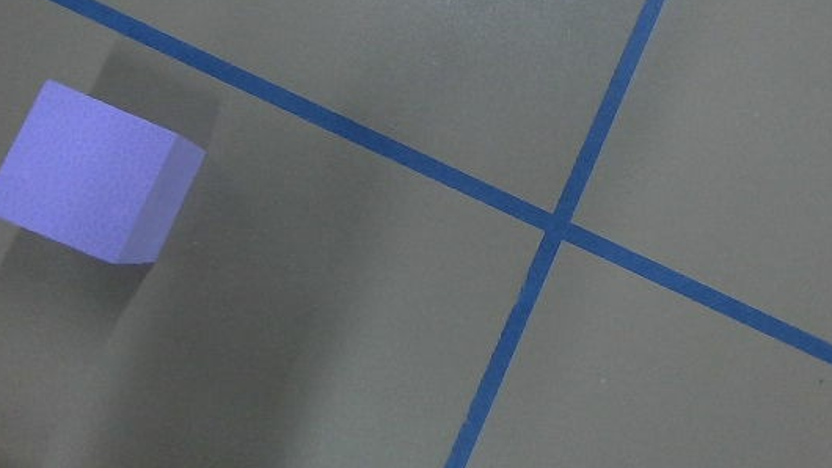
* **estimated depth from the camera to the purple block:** 306 millimetres
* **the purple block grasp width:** 79 millimetres
